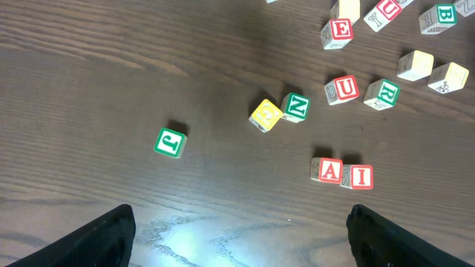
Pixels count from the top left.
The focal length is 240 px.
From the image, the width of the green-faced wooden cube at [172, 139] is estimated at 0.03 metres.
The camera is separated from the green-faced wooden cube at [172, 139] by 0.29 metres.
